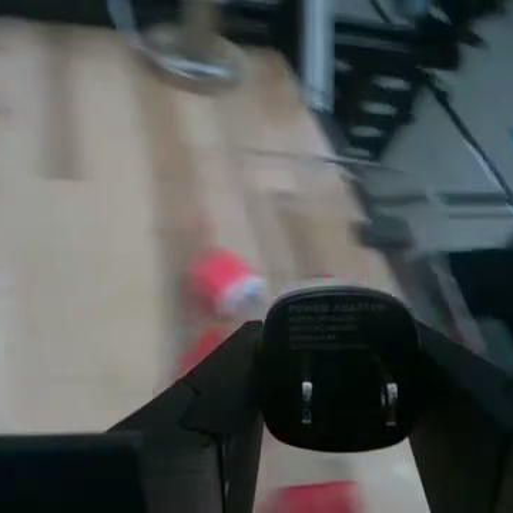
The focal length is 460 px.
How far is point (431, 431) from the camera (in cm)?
8.2
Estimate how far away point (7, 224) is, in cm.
31.1
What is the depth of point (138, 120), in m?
0.410
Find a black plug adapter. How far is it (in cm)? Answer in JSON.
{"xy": [335, 362], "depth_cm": 8.1}
